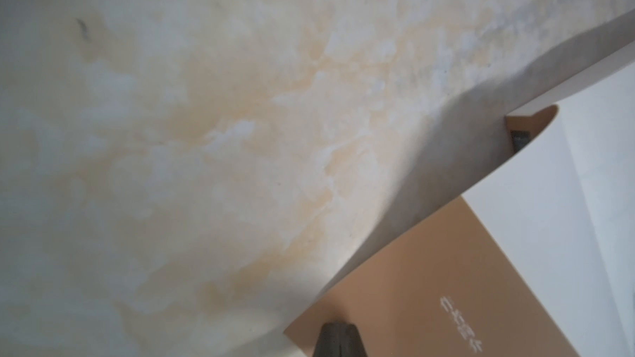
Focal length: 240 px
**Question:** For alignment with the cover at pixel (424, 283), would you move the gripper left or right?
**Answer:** right

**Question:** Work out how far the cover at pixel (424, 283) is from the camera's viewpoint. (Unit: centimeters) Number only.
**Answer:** 8.4

